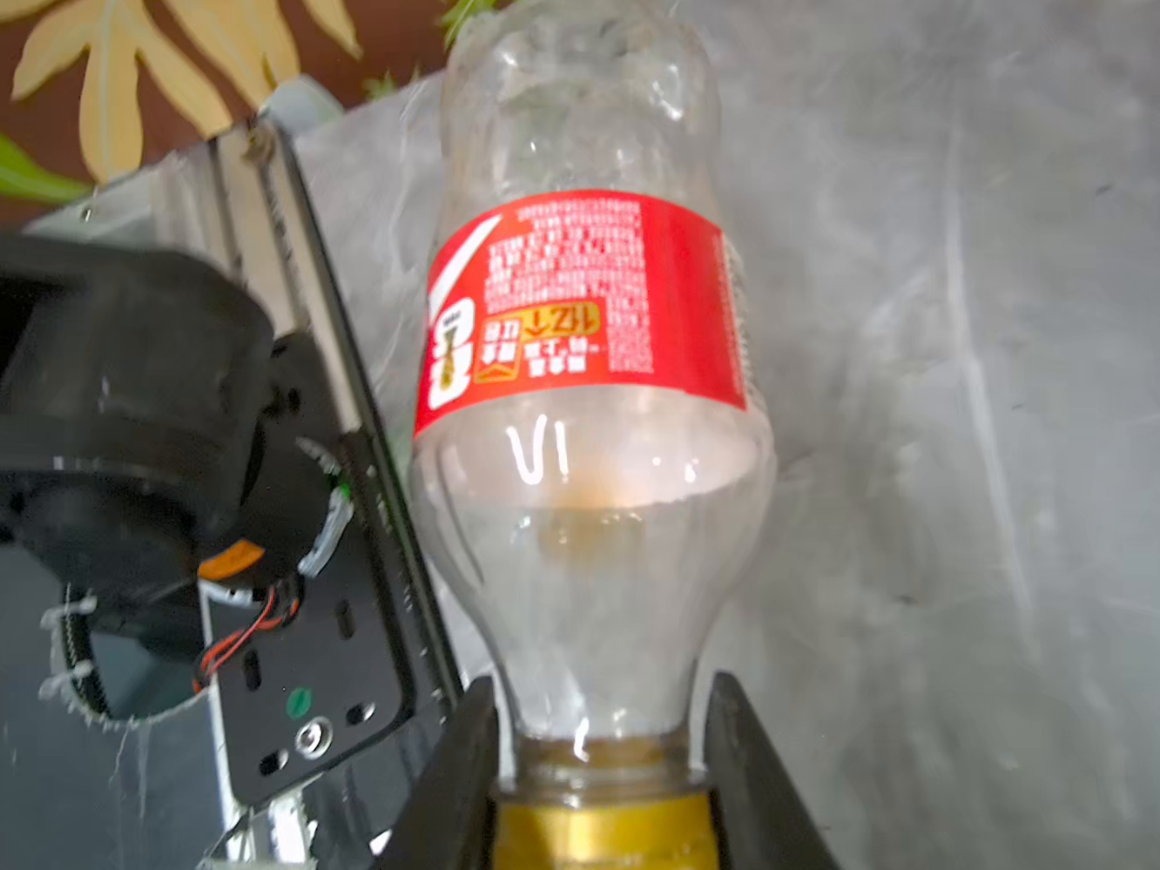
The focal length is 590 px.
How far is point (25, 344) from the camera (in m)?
0.157
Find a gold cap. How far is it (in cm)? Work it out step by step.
Pixel: (637, 852)
Edge pixels: (495, 846), (717, 846)
Apparent size = 717 − 495 = 222 px
Physical size ≈ 2.6 cm
Depth = focal length × physical size / apparent size = 590 × 2.6 / 222 = 6.9 cm
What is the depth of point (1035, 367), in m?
0.271
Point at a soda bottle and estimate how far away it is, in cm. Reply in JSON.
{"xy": [562, 198], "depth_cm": 9.1}
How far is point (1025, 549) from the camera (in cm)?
23.6
